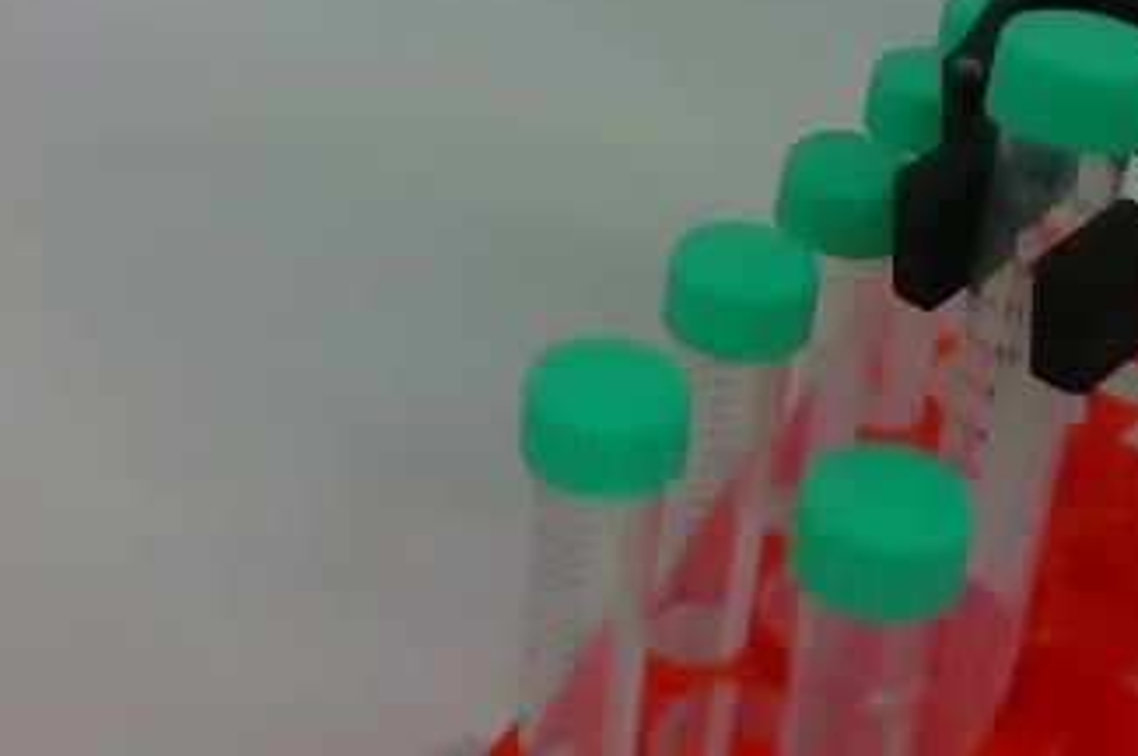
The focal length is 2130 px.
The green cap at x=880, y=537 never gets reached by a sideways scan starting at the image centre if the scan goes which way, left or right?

Left

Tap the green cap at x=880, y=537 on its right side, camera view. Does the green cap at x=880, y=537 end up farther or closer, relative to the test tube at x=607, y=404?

Closer

